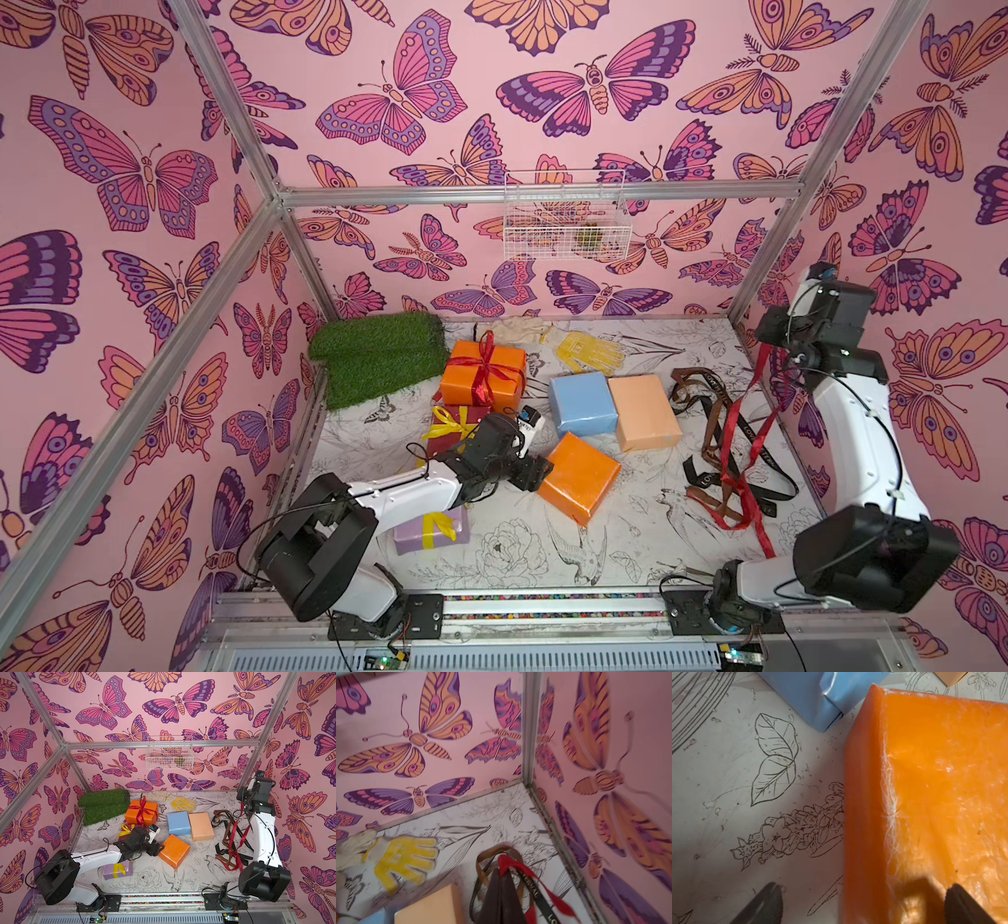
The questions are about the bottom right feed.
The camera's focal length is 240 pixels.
What's the along-axis gap between the gripper tips and the bare orange gift box near (977, 813) (centimeters)?
3.2 centimeters

You're looking through the wrist camera. How would you move to aim straight at the bare orange gift box near (977, 813) (centimeters)?
Right: 5.6 centimeters, then up: 1.5 centimeters

